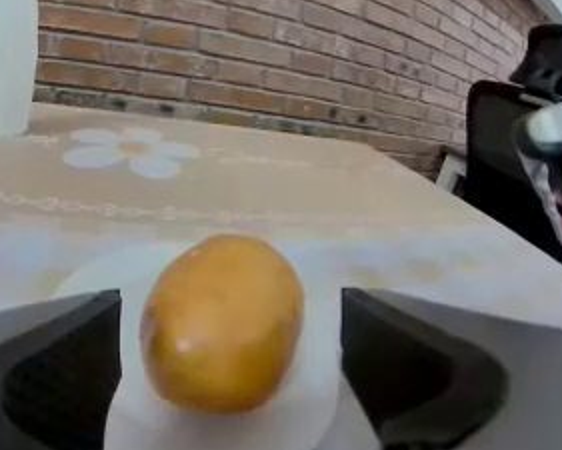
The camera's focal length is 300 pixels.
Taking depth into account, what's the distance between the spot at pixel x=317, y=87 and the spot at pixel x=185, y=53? 360 mm.
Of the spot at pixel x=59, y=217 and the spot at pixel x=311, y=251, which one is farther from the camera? The spot at pixel x=311, y=251.
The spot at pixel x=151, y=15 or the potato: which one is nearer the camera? The potato.
